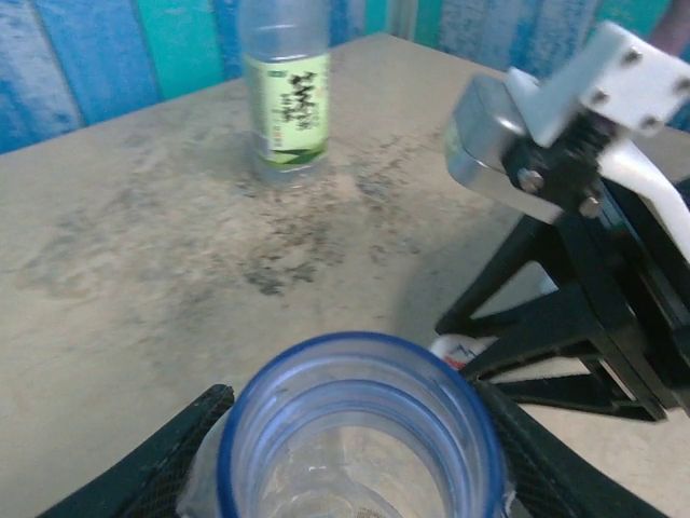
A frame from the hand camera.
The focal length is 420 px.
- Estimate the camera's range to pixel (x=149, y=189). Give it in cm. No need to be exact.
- The depth is 38 cm.
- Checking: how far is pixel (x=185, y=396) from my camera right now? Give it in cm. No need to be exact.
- I'd say 24 cm.
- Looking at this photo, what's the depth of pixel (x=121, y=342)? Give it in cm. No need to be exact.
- The camera is 26 cm from pixel (x=121, y=342).
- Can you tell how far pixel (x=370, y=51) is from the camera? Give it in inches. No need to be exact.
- The depth is 26 in.
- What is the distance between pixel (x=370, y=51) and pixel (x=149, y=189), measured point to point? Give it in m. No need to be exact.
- Close to 0.44 m.
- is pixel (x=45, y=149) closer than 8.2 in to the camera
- Nope
